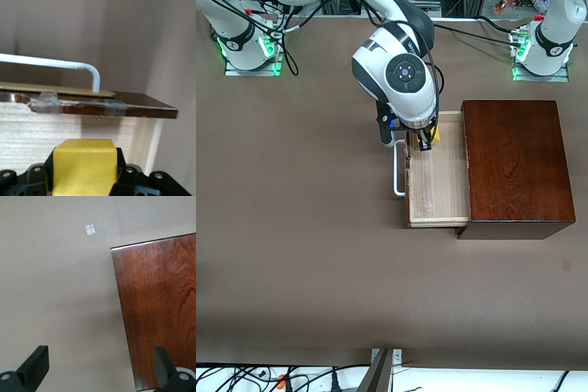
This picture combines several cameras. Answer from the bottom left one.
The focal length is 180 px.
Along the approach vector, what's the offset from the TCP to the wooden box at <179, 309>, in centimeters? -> 22.8 cm.
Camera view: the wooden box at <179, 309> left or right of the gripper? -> Right.
